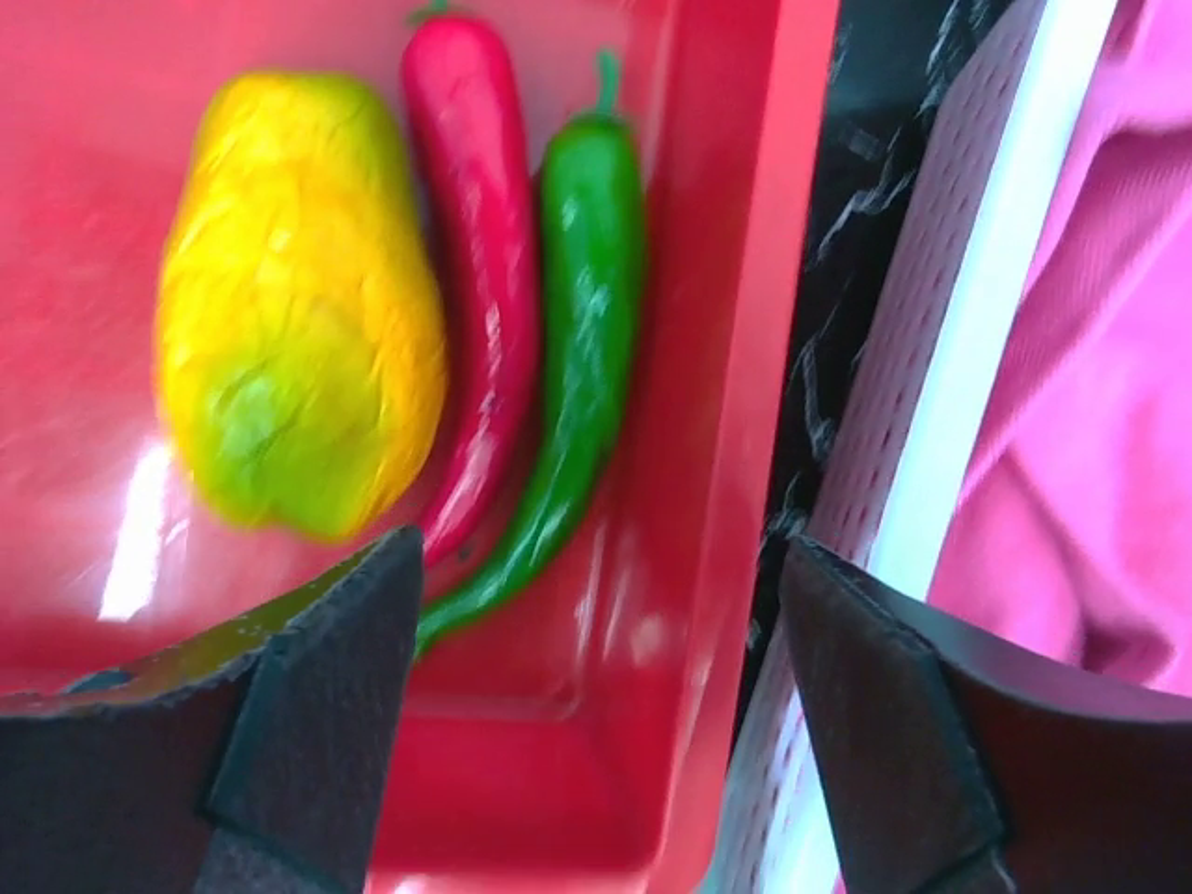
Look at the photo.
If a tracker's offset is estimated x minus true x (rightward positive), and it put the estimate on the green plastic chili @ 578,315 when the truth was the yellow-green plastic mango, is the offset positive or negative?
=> positive
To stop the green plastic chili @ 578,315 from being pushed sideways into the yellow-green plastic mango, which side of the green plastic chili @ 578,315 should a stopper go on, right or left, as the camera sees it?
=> left
